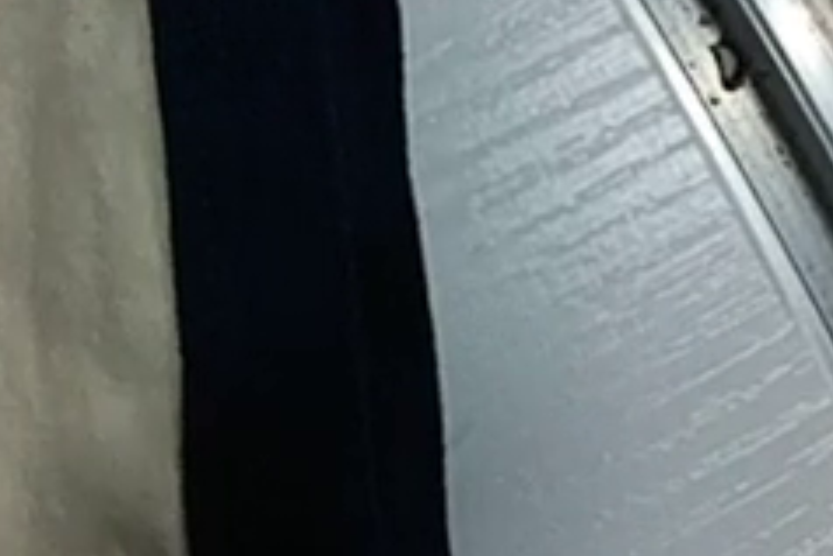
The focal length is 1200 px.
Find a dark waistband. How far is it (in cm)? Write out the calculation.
Pixel: (288, 326)
Edge pixels: (184, 366), (431, 337)
Apparent size = sqrt((431 - 184)^2 + (366 - 337)^2) = 249 px
Physical size: about 2.1 cm
Depth = focal length * physical size / apparent size = 1200 * 2.1 / 249 = 10.1 cm
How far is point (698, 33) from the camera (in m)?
0.10
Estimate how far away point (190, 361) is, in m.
0.10
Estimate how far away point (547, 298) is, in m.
0.10
